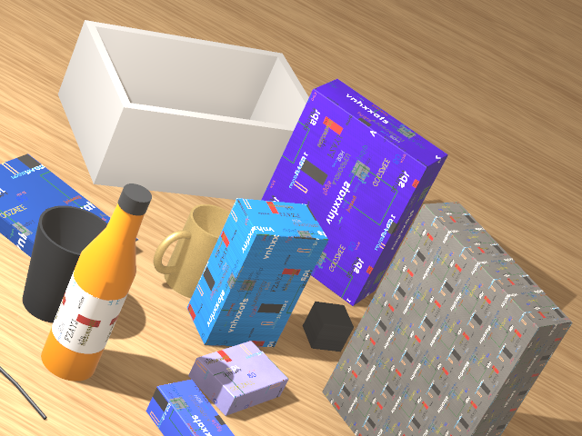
the box seen at [256, 272] depth - 5.5 ft
the point at [273, 180] depth - 6.2 ft
the point at [59, 258] depth - 5.2 ft
the point at [29, 375] depth - 5.1 ft
